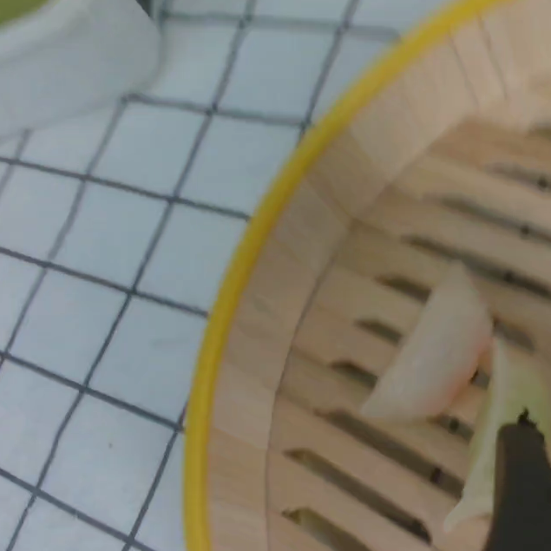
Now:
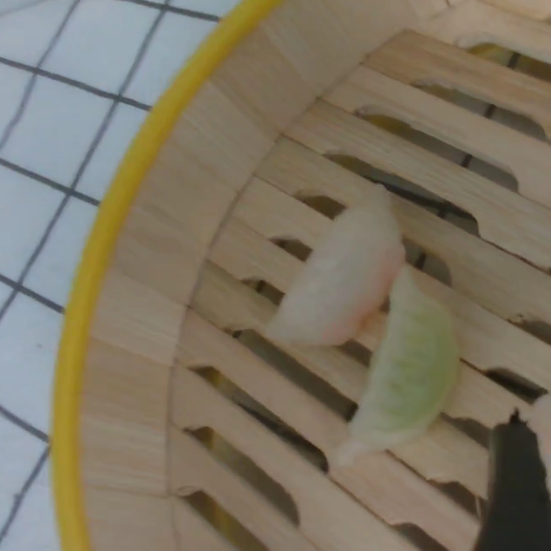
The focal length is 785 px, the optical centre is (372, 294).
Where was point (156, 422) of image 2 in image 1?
[260, 507]
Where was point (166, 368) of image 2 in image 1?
[262, 453]
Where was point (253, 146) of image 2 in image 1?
[332, 235]
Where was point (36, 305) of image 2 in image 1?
[104, 406]
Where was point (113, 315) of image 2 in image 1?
[217, 404]
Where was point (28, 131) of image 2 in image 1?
[82, 236]
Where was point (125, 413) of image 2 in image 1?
[234, 500]
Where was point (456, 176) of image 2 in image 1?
[531, 249]
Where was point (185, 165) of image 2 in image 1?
[276, 257]
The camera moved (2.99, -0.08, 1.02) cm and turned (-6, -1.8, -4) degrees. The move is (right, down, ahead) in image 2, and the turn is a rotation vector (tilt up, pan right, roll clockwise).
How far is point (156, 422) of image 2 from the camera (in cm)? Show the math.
Match in image 1: (260, 507)
Lens distortion: small
Without the rotation = (260, 507) rotated by (6, 1.8, 4) degrees = (276, 413)
Disparity in x = 276 − 156 = 120 px
Pixels from centre = 276 − 372 = -96 px
Depth = (focal length × move right − pixels from centre × move ahead) ÷ disparity = (785 × 2.99 − (-96) × 1.02) ÷ 120 = (2347.15 − (-97.92)) ÷ 120 = 2445.07 ÷ 120 = 20.4 cm
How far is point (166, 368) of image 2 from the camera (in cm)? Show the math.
Match in image 1: (262, 453)
Lens distortion: small
Without the rotation = (262, 453) rotated by (6, 1.8, 4) degrees = (281, 361)
Disparity in x = 281 − 166 = 115 px
Pixels from centre = 281 − 372 = -91 px
Depth = (focal length × move right − pixels from centre × move ahead) ÷ disparity = (785 × 2.99 − (-91) × 1.02) ÷ 115 = (2347.15 − (-92.82)) ÷ 115 = 2439.97 ÷ 115 = 21.2 cm
